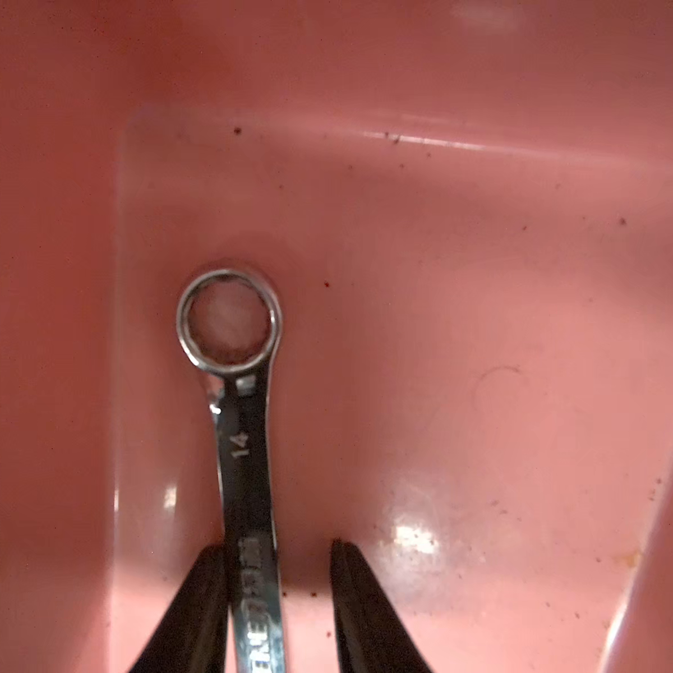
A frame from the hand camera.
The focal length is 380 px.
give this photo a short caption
silver wrench in a reddish-pink bin
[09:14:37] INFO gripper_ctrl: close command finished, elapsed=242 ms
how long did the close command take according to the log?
it took 242 ms.
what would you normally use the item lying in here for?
turning nuts and bolts
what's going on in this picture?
a shiny ring-ended wrench marked 14 lies in a reddish-pink container, with two dark gripper fingers at the bottom edge.
